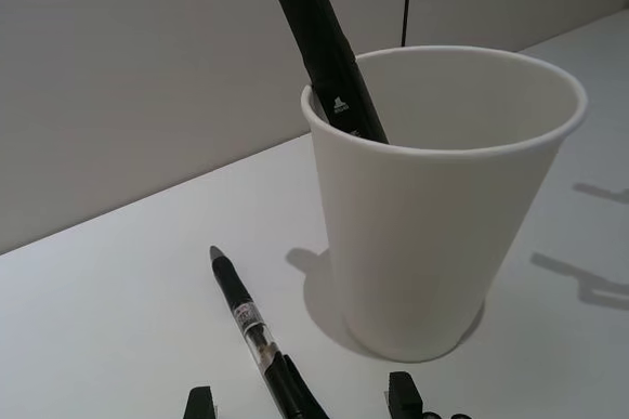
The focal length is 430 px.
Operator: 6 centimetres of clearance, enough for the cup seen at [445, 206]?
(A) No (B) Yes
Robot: A
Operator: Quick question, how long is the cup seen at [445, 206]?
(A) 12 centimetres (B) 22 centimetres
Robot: A
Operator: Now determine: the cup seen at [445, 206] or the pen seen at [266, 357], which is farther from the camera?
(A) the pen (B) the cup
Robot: A
